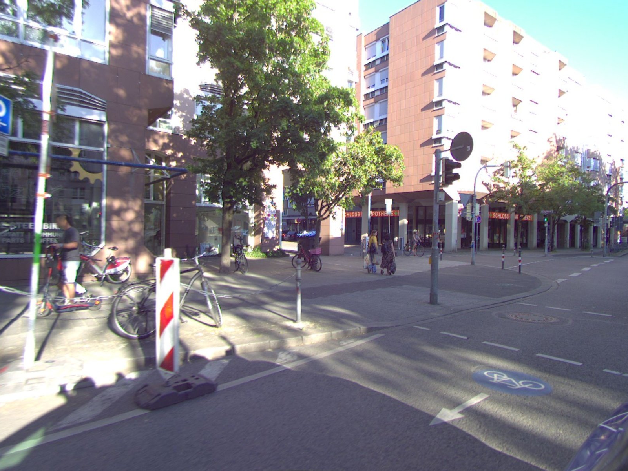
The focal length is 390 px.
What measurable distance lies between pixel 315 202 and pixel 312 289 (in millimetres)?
6509

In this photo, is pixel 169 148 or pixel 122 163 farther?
pixel 169 148

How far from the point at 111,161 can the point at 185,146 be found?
9.35 metres

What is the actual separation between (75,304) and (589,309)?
10.1 metres

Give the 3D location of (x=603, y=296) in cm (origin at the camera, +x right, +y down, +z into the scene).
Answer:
(718, 147, 1002)

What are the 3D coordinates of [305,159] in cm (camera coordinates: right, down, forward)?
(-24, -194, 1023)

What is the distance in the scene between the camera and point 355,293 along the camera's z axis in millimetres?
9772

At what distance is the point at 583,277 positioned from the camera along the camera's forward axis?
47.2ft

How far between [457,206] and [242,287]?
87.8 ft

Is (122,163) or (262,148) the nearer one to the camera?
(122,163)

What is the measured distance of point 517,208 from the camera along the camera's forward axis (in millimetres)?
34181

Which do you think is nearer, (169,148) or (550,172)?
(169,148)

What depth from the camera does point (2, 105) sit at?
4405 millimetres

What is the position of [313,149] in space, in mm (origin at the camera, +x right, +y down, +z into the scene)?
(-23, -2227, 10511)

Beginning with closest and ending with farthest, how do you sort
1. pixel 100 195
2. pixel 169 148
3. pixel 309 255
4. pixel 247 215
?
pixel 100 195 < pixel 309 255 < pixel 169 148 < pixel 247 215

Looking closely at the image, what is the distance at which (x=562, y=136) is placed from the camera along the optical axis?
4261cm

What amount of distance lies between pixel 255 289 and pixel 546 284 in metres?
8.81

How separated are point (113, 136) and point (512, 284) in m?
12.5

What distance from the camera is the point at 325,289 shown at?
10.5 meters

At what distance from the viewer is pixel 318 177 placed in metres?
12.6

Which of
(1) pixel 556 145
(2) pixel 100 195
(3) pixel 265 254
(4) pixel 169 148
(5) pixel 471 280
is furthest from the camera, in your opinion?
(1) pixel 556 145

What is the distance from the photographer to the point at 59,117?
4201mm

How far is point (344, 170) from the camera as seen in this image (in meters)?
17.2
